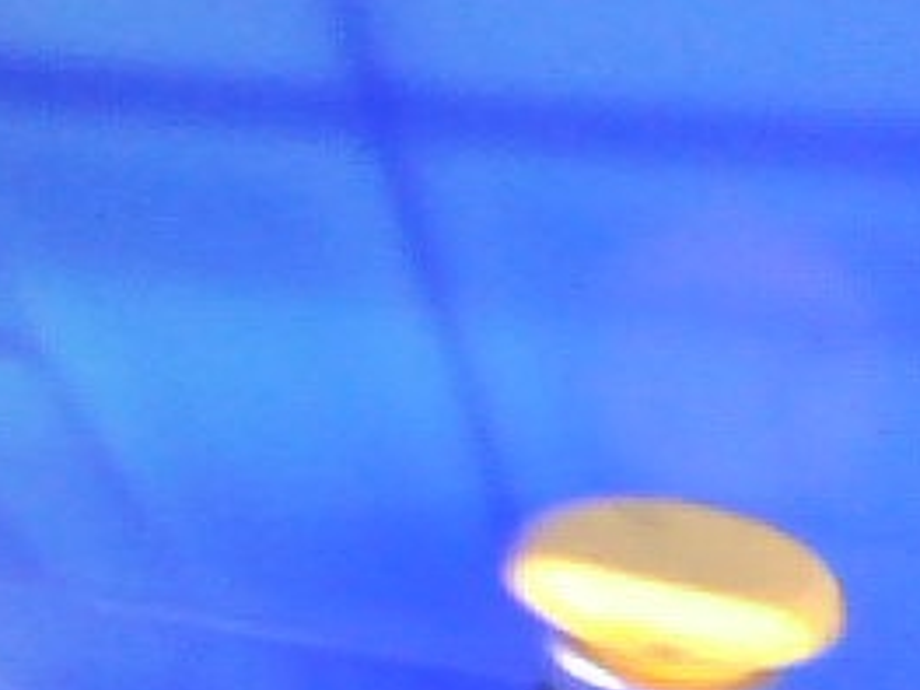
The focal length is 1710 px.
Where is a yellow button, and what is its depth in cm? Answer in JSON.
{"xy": [690, 600], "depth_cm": 20.0}
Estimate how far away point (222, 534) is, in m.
0.265
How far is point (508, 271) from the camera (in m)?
0.195
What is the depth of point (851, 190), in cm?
17.0
